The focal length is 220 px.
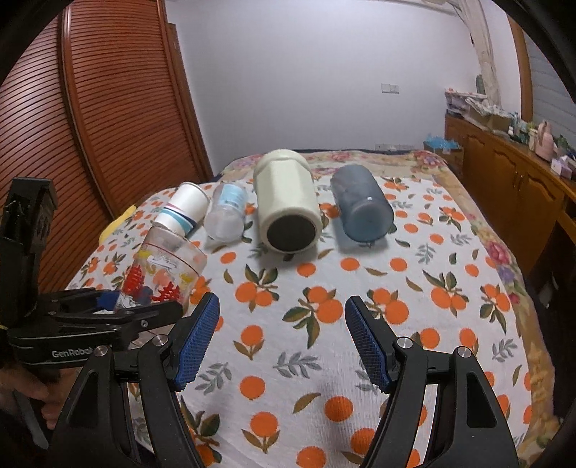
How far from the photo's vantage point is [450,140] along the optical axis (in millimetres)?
1415

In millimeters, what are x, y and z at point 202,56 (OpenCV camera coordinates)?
(-803, -1833, 1554)

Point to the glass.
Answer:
[163, 270]

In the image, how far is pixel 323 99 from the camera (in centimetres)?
173.2

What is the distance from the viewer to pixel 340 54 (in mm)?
1400

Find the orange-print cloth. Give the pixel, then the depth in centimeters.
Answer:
(360, 287), 20.8 centimeters

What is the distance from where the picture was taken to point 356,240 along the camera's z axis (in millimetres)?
253

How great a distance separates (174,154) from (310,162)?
78.2cm

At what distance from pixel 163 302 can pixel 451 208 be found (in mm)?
401

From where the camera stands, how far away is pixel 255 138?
2112 mm

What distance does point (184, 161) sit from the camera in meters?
1.166

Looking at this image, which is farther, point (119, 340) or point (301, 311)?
point (301, 311)

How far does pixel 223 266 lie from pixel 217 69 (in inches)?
89.58

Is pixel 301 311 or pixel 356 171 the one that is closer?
pixel 301 311

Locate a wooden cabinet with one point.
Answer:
(511,179)

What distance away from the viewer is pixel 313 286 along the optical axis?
22.0 centimetres

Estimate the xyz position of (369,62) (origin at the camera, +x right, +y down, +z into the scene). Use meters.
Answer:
(0.782, -1.572, 1.383)

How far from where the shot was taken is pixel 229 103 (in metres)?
1.889

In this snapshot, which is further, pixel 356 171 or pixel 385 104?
pixel 385 104

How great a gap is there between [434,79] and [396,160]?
128.0 cm
